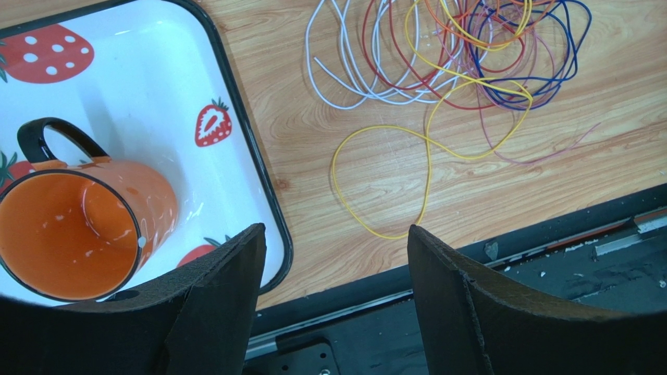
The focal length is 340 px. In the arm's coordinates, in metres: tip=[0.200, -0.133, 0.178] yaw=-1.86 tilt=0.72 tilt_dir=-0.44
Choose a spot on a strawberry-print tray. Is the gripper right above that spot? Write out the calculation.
Strawberry-print tray: at (114, 66)
Spot straight below the gripper: (314, 181)
Gap right in the picture ~ -0.164 m
Gap up in the picture ~ 0.097 m
Picture right, in the arm's axes = (cos(yaw), sin(yaw)) = (cos(-1.86), sin(-1.86)) = (-0.285, -0.958)
Picture up, in the arm's axes = (-sin(yaw), cos(yaw)) = (0.958, -0.285)
Move = gap right * picture right + gap up * picture up = -0.164 * (-0.285, -0.958) + 0.097 * (0.958, -0.285) = (0.140, 0.129) m
New position = tip + move = (0.200, -0.133) + (0.140, 0.129) = (0.340, -0.004) m
Length of the move = sqrt(0.140**2 + 0.129**2) = 0.190 m
Lined up (within 0.02 m)? 0.190 >= 0.02, so no
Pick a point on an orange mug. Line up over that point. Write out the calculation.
Orange mug: at (89, 214)
Spot straight below the gripper: (314, 181)
Gap right in the picture ~ -0.192 m
Gap up in the picture ~ -0.024 m
Picture right, in the arm's axes = (cos(yaw), sin(yaw)) = (cos(-1.86), sin(-1.86)) = (-0.285, -0.958)
Picture up, in the arm's axes = (-sin(yaw), cos(yaw)) = (0.958, -0.285)
Move = gap right * picture right + gap up * picture up = -0.192 * (-0.285, -0.958) + (-0.024) * (0.958, -0.285) = (0.032, 0.191) m
New position = tip + move = (0.200, -0.133) + (0.032, 0.191) = (0.232, 0.058) m
Length of the move = sqrt(0.032**2 + 0.191**2) = 0.194 m
Already lined up (within 0.02 m)? 0.194 >= 0.02, so no
